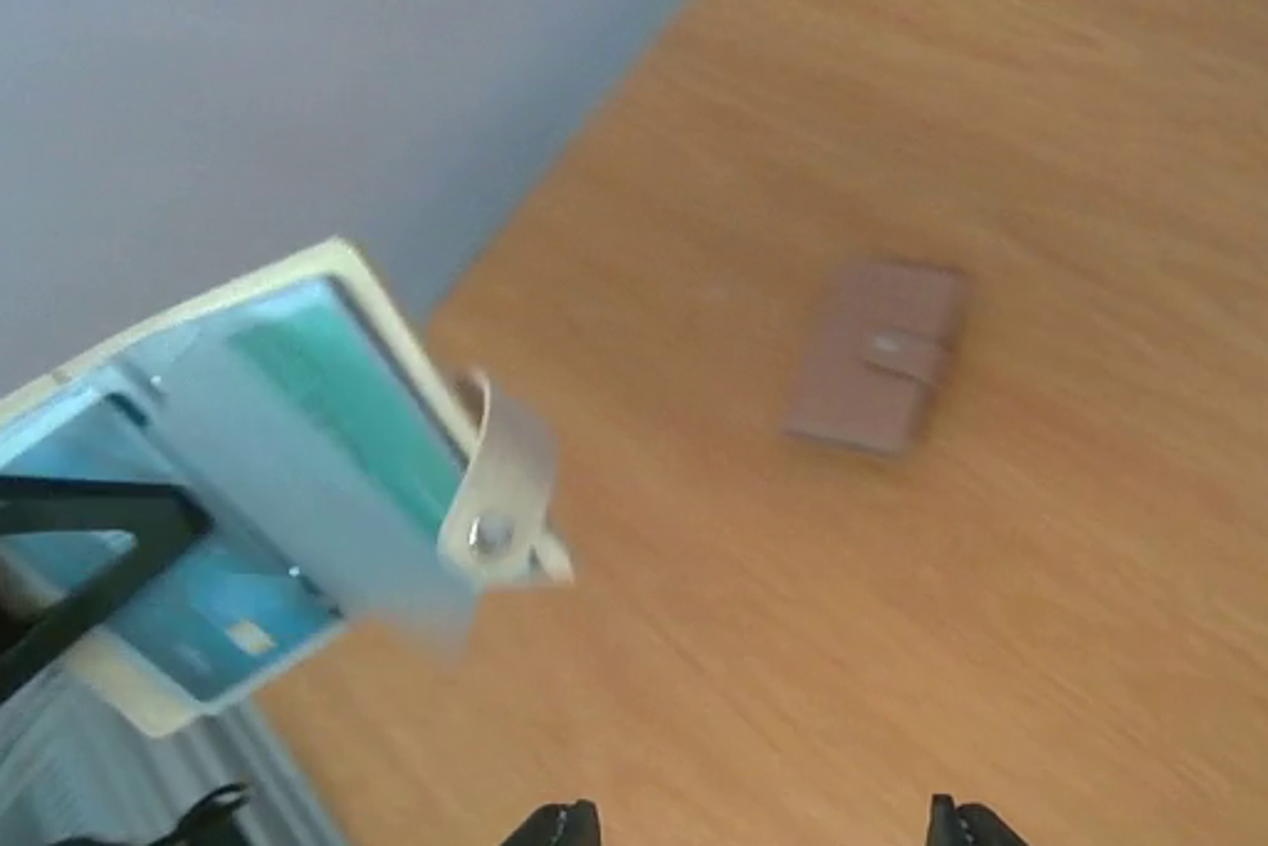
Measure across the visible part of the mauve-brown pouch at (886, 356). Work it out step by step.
Real size ~ 7.4 cm
Opposite edges: (819, 334), (944, 375)
Size in pixels = sqrt((944 - 819)**2 + (375 - 334)**2) = 132 px
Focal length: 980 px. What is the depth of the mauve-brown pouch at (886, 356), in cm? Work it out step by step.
Depth = focal length * real size / size in pixels = 980 * 7.4 / 132 = 54.9 cm
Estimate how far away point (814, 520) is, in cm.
51.6
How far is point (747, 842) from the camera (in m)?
0.47
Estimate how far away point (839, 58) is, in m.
0.63
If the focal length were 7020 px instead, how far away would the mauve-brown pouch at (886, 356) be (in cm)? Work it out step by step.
Depth = focal length * real size / size in pixels = 7020 * 7.4 / 132 = 393.5 cm
